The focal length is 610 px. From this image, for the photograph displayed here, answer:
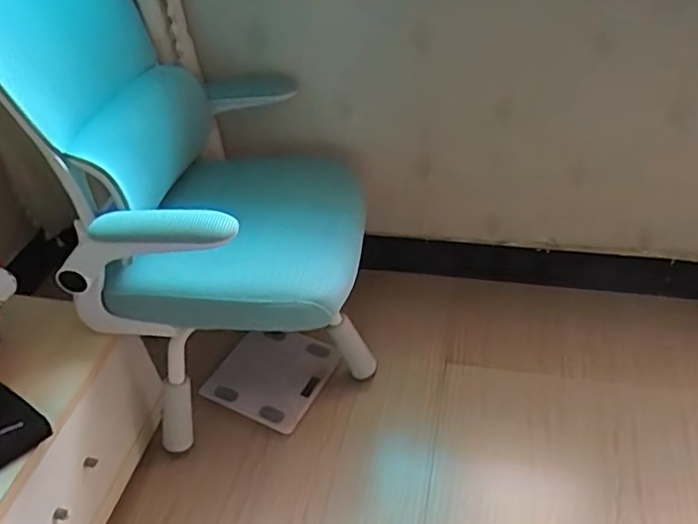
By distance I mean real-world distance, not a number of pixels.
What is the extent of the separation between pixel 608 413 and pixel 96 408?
1.094 m

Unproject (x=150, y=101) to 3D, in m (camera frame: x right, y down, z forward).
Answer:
(-0.455, -0.368, 1.389)

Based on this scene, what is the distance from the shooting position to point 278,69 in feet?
5.116

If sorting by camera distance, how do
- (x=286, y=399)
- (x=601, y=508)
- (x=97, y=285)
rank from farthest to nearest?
(x=286, y=399) → (x=601, y=508) → (x=97, y=285)

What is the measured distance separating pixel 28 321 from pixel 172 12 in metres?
0.740

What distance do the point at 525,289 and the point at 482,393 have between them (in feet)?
1.261

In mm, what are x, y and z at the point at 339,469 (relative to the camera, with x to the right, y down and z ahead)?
(-19, 441, 1286)

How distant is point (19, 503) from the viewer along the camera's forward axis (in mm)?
998

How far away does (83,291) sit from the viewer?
1058 mm

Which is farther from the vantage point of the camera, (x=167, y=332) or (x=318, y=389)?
(x=318, y=389)

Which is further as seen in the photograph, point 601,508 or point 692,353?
point 692,353

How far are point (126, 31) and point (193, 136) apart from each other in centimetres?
26.6

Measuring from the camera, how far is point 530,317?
1.586 meters

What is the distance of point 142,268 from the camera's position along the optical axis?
1.086 meters

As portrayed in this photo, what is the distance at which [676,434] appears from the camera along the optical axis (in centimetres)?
132.6

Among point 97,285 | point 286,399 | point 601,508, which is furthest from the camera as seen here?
point 286,399

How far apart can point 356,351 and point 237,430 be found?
32.4 cm

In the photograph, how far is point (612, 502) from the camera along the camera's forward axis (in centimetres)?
122.3

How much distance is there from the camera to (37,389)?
3.596 feet

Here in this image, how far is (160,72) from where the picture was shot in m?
1.373

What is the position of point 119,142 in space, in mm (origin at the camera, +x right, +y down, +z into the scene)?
(-536, -280, 1416)

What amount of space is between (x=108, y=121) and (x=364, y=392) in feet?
2.839

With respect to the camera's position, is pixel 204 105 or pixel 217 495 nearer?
pixel 217 495
